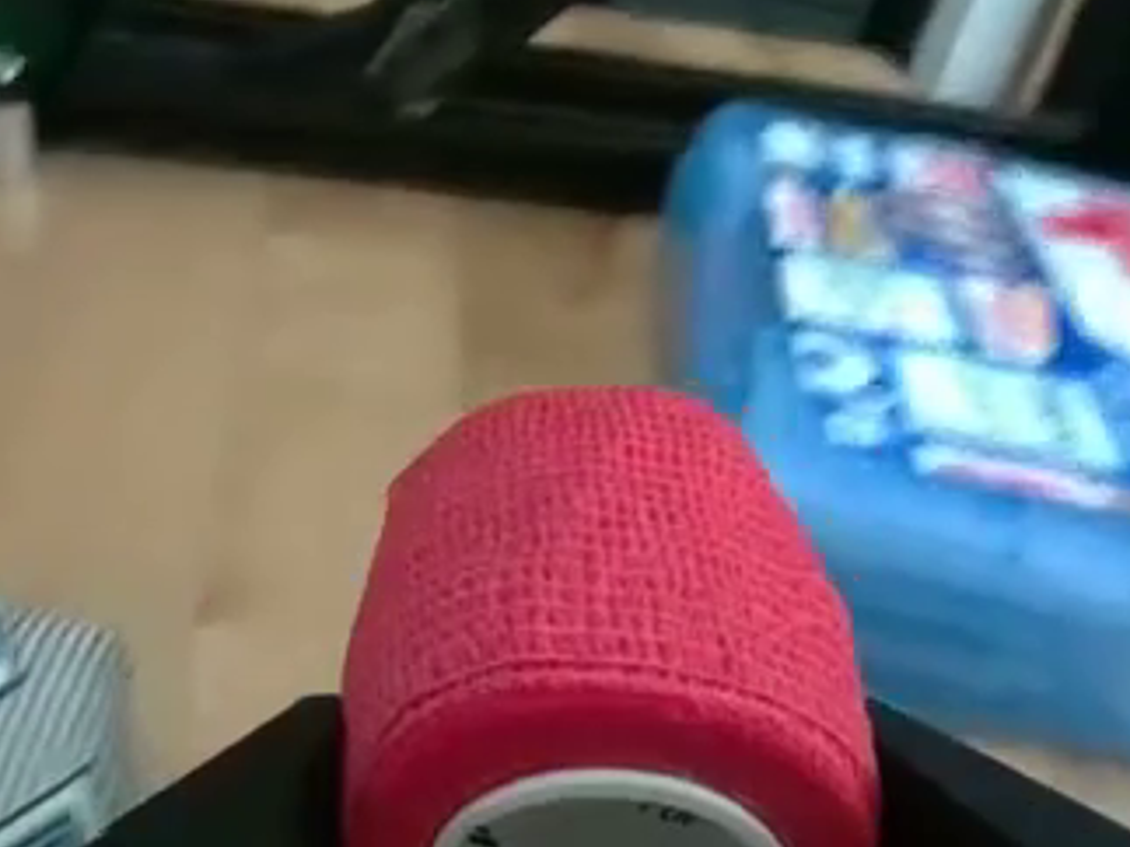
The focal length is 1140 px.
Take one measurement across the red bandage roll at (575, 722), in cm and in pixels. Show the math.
Real size ≈ 4.1 cm
Edges: (344, 722), (869, 722)
Apparent size = 869 - 344 = 525 px
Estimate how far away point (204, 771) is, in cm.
8.6
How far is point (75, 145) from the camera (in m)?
0.303
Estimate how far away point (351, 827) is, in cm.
8.8
